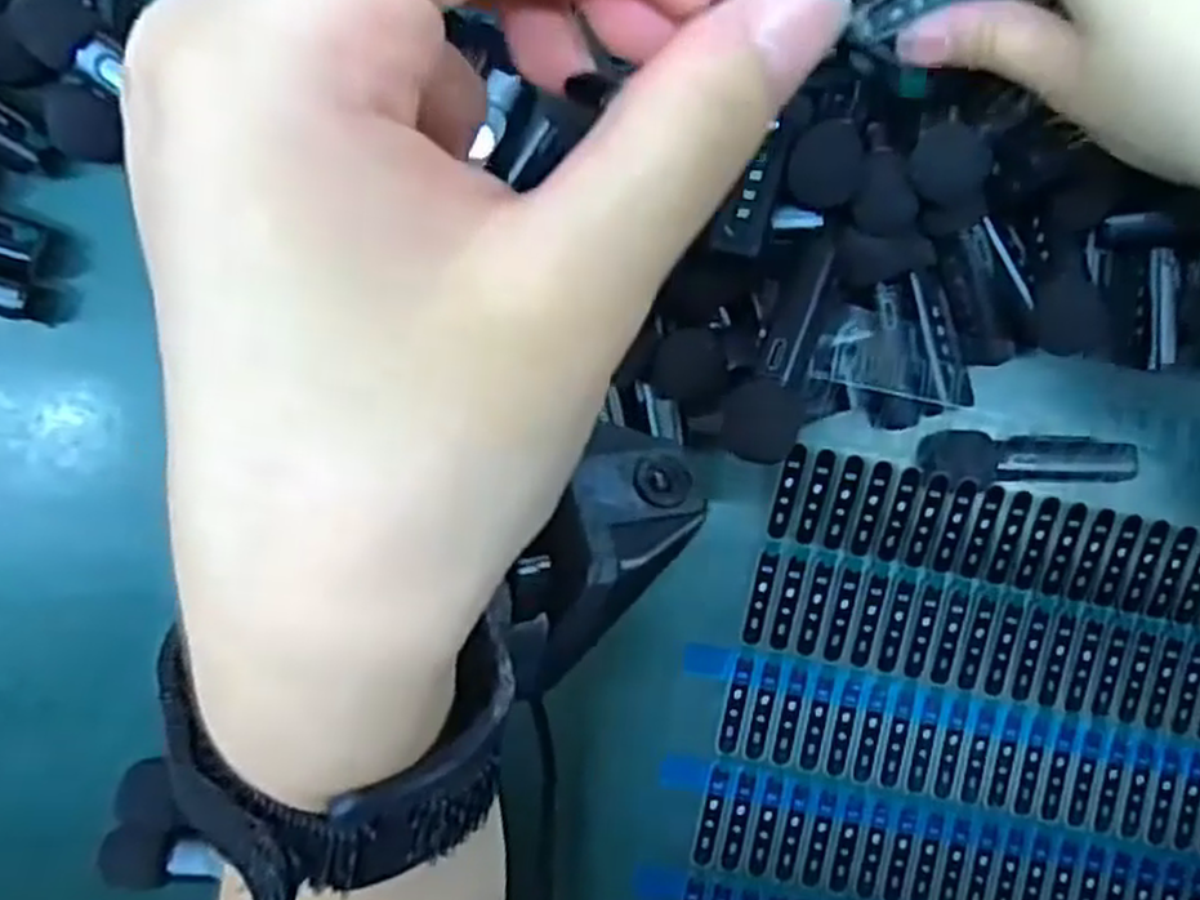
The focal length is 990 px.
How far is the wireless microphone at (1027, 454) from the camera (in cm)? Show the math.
Opposite edges: (916, 454), (1138, 467)
Real size parallel to the image plane ≈ 6.8 cm
Size in pixels = sqrt((1138 - 916)^2 + (467 - 454)^2) = 222 px
Distance = focal length * real size / size in pixels = 990 * 6.8 / 222 = 30.3 cm
